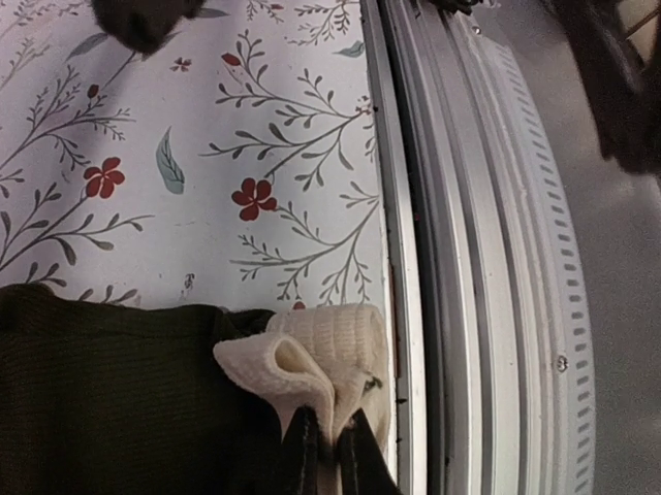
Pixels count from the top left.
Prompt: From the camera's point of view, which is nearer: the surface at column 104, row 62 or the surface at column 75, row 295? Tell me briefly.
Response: The surface at column 75, row 295 is closer to the camera.

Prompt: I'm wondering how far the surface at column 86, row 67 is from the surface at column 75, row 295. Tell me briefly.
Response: About 11.0 cm.

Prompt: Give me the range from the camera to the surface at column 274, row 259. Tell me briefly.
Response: 13.5 cm or so.

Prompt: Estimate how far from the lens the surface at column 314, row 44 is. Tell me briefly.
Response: It's about 18.2 cm away.

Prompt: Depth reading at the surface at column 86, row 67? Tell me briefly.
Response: That's 12.8 cm.

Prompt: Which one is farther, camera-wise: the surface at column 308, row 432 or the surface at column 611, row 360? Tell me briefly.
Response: I think the surface at column 611, row 360.

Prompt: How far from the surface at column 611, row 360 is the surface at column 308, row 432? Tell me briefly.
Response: Close to 25.9 cm.

